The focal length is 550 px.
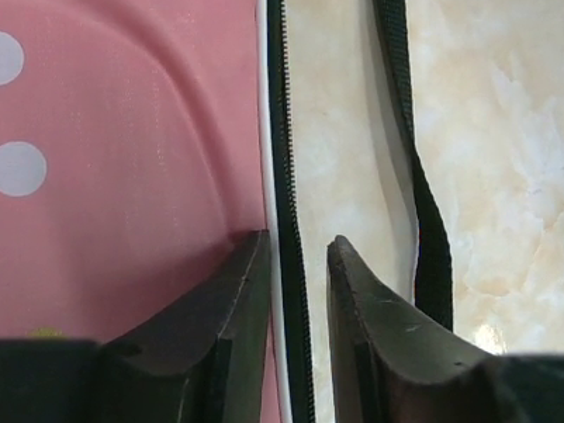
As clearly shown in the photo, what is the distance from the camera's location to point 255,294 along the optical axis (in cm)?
11.0

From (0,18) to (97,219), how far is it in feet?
0.164

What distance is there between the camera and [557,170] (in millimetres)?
237

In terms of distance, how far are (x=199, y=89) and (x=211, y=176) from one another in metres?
0.023

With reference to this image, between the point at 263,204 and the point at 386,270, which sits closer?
the point at 263,204

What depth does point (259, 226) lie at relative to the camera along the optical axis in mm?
151

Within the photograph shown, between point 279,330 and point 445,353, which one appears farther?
point 279,330

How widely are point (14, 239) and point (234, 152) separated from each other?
0.057 meters

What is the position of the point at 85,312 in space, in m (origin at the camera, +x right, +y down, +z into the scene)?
(-0.046, 0.024, 0.132)

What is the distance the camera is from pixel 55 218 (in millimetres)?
128

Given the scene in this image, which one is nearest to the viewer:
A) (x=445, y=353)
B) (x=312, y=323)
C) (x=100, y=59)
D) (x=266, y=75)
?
(x=445, y=353)

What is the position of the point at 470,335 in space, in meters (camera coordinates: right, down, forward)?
(0.074, 0.048, 0.217)

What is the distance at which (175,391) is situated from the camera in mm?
45

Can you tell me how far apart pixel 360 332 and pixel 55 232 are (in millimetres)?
79

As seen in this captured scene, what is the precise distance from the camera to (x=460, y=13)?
0.207 meters

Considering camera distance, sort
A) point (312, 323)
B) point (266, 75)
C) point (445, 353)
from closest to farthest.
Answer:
point (445, 353) → point (266, 75) → point (312, 323)

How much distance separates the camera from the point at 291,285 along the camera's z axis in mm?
163

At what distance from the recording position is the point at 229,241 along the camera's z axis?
0.481ft

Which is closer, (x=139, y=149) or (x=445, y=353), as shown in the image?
(x=445, y=353)

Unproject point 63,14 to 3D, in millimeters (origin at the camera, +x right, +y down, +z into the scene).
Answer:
(-51, -46, 126)

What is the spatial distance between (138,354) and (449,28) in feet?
0.589

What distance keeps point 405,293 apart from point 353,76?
0.263 ft

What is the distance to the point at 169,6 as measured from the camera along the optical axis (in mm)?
135
